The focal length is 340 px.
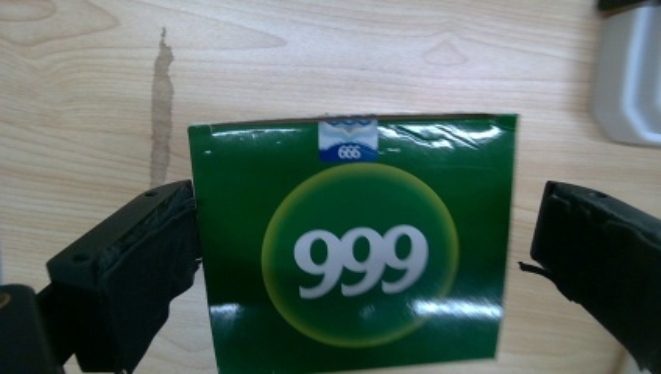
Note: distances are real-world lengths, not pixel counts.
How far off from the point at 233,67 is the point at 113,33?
0.174 feet

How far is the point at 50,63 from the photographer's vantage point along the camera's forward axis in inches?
5.81

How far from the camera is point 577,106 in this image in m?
0.165

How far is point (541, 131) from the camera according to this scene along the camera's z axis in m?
0.167

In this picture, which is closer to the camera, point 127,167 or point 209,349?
point 127,167

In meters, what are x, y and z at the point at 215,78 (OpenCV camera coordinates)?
(-0.052, -0.049, 0.153)

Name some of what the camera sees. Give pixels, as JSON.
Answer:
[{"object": "green box", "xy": [351, 240]}]

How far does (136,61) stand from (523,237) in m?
0.208

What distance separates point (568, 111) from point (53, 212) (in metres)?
0.254

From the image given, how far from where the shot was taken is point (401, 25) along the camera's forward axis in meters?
0.153

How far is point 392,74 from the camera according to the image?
0.514 feet

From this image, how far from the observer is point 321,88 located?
0.156 metres

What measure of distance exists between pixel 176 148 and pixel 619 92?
20.5 centimetres

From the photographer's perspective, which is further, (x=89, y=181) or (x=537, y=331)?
(x=537, y=331)

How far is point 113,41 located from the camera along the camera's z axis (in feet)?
0.483

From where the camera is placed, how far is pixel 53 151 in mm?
155

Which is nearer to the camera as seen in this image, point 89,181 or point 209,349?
point 89,181

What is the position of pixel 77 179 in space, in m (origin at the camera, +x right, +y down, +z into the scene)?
(-0.120, -0.003, 0.158)
